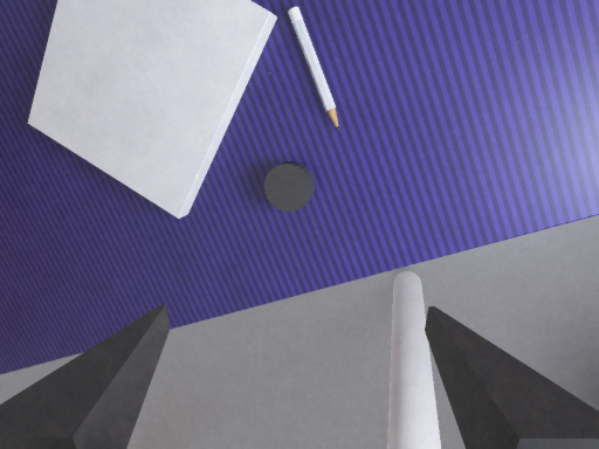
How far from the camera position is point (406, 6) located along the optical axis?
1.170 feet

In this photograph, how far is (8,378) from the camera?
6.398 feet

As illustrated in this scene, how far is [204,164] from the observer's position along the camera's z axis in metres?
0.428

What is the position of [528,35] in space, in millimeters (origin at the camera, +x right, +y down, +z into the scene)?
(199, -165, 341)

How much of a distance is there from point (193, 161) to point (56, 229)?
0.247 m

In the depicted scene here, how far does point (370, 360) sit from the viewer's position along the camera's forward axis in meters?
1.430

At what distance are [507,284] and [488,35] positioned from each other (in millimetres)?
1074

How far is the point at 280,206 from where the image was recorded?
41.8cm

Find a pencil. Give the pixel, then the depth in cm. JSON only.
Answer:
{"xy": [314, 63], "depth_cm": 38.0}

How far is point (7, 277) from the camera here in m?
0.576

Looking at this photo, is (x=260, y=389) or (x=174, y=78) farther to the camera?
(x=260, y=389)

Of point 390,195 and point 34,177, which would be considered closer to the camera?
point 390,195

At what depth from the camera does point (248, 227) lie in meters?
0.458

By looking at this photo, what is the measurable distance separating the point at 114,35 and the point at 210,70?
11.2cm

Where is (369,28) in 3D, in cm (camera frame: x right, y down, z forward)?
(6.6, -18.5, 36.9)

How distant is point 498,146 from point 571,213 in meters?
0.094

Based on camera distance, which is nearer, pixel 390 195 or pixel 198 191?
pixel 390 195

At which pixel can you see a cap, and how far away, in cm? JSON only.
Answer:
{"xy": [289, 186], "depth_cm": 40.9}

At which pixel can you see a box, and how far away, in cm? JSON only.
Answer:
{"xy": [147, 87], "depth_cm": 41.4}

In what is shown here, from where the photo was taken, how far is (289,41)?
0.389 metres
